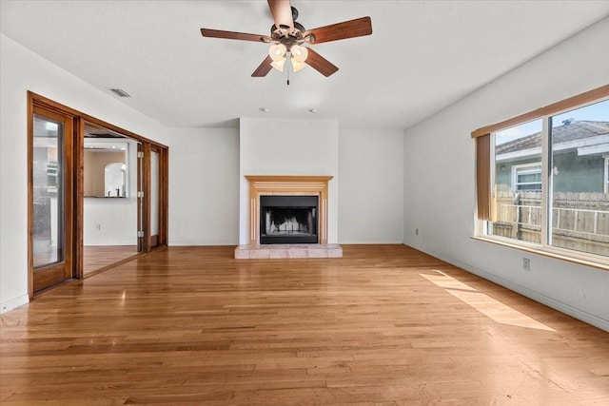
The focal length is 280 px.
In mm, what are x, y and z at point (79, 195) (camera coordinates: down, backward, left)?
(-93, -3396, 2760)

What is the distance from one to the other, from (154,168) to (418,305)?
17.1 ft

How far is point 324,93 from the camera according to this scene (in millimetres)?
3826

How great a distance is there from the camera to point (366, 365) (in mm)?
1710

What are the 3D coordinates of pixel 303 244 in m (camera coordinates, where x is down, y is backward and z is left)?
(0.76, -5.04, 0.03)

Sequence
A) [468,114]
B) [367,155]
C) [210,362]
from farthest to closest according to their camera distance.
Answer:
[367,155] > [468,114] > [210,362]

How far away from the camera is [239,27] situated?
2332 millimetres

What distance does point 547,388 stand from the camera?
4.96ft

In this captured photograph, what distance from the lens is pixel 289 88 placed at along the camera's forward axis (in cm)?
365

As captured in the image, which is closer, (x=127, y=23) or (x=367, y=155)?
(x=127, y=23)

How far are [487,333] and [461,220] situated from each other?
7.50 feet

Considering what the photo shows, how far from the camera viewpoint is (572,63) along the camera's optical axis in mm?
2434

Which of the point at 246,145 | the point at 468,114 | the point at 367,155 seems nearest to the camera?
the point at 468,114

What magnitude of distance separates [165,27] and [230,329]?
8.30 feet

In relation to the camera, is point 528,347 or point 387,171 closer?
point 528,347

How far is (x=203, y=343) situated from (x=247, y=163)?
3.59 m

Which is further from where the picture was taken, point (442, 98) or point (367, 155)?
point (367, 155)

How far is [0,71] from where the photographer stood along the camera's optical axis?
2436mm

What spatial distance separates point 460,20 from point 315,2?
46.2 inches

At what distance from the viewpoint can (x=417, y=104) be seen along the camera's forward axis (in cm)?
427

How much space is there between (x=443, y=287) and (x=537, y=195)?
4.57 ft

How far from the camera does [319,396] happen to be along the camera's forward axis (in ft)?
4.74

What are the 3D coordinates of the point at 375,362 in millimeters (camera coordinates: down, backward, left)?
(1004, -1739, -445)
